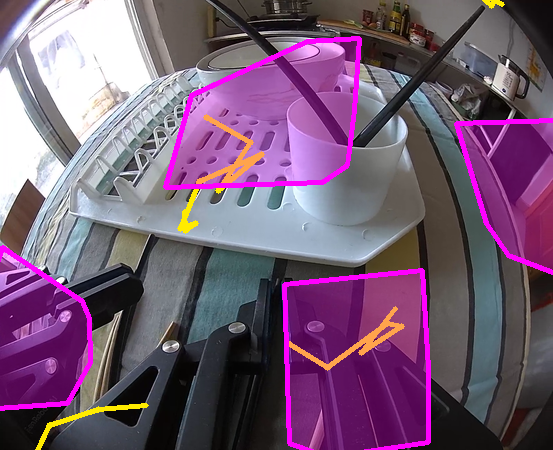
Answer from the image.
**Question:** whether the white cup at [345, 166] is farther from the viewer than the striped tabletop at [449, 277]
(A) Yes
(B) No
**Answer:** (B)

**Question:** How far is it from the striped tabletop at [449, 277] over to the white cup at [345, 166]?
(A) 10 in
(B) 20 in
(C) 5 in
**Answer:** (C)

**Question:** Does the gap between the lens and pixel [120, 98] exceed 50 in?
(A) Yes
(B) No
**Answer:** (A)

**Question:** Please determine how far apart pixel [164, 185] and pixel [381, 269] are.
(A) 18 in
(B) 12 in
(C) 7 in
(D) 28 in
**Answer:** (C)

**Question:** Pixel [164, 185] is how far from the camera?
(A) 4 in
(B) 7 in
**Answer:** (B)

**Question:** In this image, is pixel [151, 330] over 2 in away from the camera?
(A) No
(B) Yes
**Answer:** (B)

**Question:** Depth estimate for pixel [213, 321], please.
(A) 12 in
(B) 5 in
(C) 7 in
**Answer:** (B)

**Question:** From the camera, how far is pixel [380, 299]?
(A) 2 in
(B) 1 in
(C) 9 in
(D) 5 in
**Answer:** (D)

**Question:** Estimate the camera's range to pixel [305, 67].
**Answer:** 5 in.

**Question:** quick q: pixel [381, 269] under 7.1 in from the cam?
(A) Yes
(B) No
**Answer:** (A)

